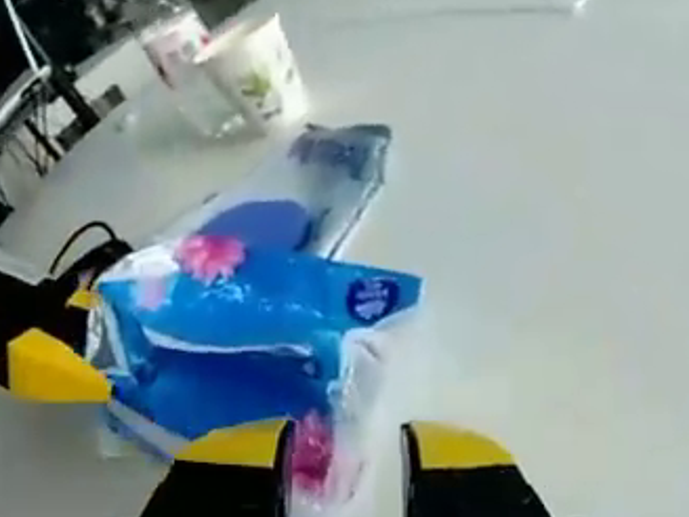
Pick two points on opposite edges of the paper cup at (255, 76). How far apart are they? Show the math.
Real size ≈ 5.8 cm
Opposite edges: (221, 90), (294, 62)
Size in pixels = sqrt((294 - 221)^2 + (90 - 62)^2) = 78 px
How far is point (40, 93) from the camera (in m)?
0.596
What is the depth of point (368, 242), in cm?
21.2
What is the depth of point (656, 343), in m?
0.118
